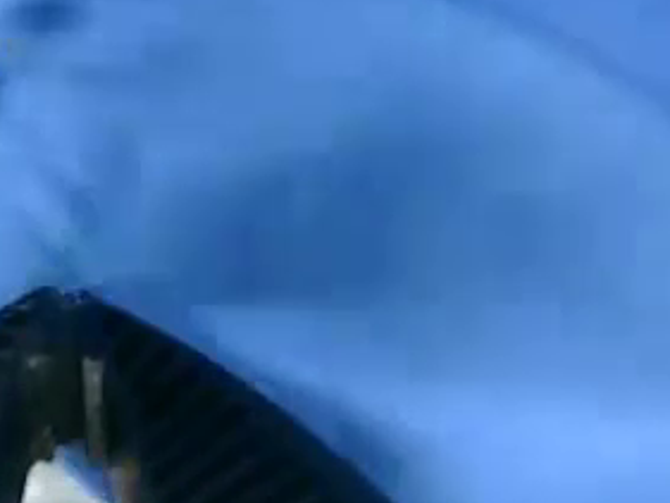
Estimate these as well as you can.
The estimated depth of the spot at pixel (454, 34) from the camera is 12 centimeters.
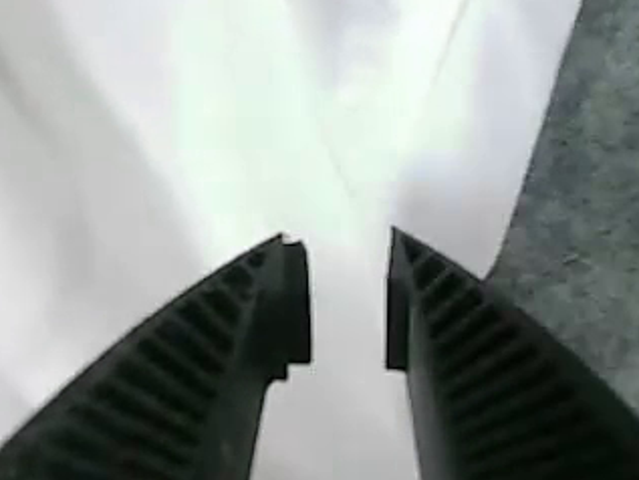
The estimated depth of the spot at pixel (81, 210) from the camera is 18 centimeters.
